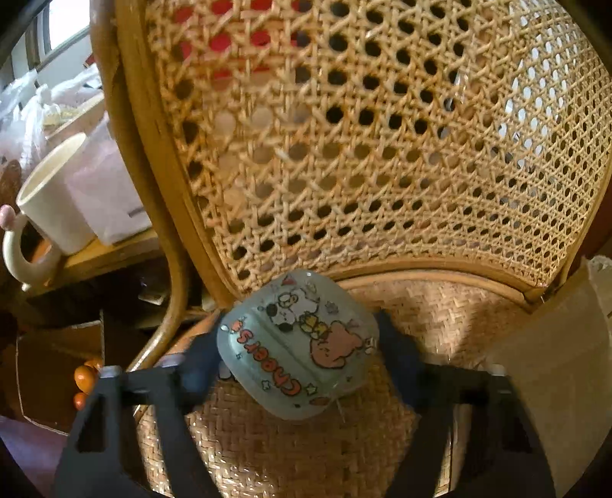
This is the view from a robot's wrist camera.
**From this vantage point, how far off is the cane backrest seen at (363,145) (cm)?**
8.6

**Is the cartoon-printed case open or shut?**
Shut

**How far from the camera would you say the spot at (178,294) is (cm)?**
11.8

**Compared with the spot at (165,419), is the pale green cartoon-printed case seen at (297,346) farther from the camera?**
Yes.

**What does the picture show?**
A gripper's dark fingers are around a small cartoon-printed case above a woven cane chair, with a cream mug and plastic bags on the left and a cardboard box on the right.

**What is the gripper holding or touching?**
It has a small pale green case with cartoon prints between its fingers.

